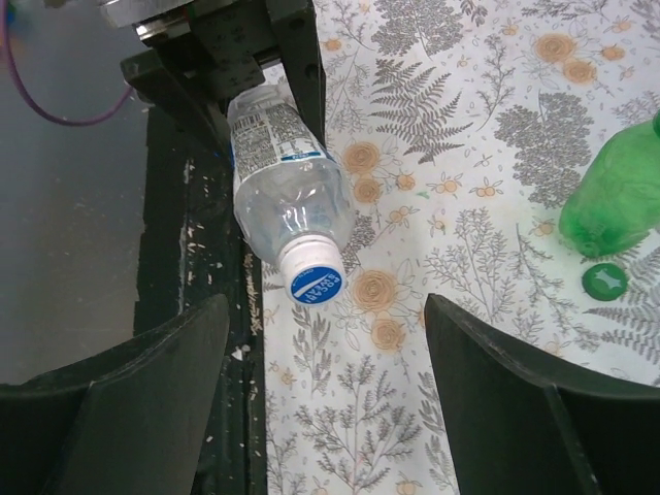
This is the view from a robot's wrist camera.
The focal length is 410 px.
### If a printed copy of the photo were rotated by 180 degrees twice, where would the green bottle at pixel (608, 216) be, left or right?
right

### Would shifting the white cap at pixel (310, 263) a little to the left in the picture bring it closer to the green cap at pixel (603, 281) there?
no

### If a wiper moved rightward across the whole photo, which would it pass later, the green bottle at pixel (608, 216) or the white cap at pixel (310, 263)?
the green bottle

